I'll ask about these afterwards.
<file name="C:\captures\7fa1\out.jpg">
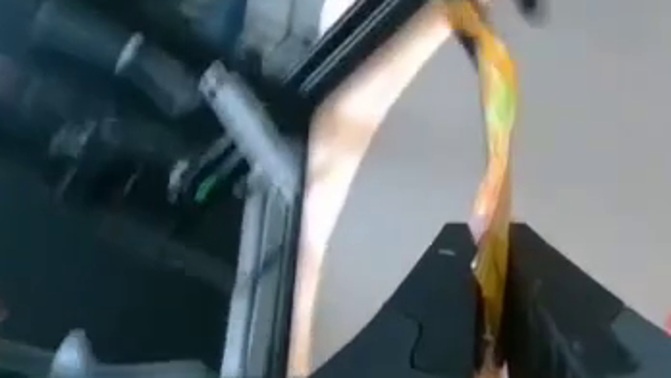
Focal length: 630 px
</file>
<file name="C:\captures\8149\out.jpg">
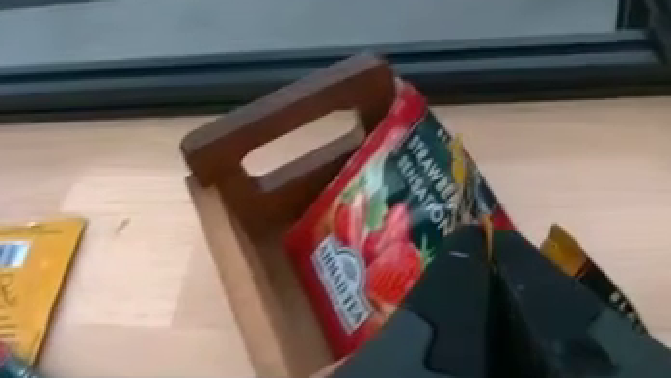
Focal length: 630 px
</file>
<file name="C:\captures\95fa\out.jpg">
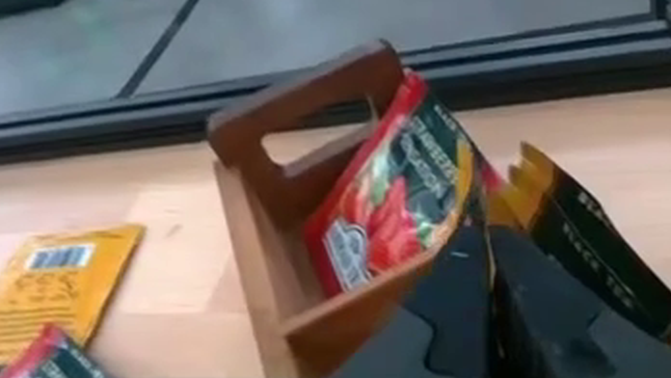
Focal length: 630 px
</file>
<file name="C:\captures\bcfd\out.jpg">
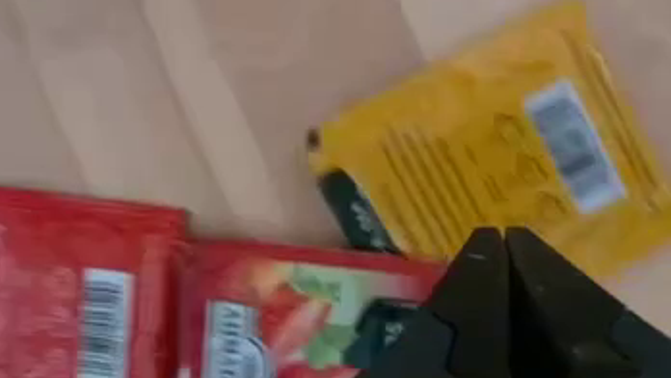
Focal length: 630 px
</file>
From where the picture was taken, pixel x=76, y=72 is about 17.0 cm away.
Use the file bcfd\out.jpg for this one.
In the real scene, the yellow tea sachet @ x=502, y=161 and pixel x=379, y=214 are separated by 3.3 cm, point to point.
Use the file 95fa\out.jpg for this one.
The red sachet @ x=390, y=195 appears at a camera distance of 19.7 cm.
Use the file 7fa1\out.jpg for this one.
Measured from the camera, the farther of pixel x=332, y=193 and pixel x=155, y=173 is pixel x=155, y=173.
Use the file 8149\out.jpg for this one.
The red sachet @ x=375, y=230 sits 19.5 cm from the camera.
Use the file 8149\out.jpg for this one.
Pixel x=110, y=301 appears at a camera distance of 24.9 cm.
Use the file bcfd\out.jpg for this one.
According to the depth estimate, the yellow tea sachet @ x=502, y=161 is 14.3 cm from the camera.
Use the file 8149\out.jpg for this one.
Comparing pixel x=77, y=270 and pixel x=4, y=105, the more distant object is pixel x=4, y=105.
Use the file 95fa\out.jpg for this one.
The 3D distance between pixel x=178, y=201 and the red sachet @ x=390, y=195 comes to 14.1 cm.
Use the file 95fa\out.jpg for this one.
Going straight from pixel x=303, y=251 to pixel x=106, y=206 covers 13.8 cm.
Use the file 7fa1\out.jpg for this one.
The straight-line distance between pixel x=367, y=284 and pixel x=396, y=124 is 14.1 cm.
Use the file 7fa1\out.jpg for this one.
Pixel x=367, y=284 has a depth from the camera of 46.1 cm.
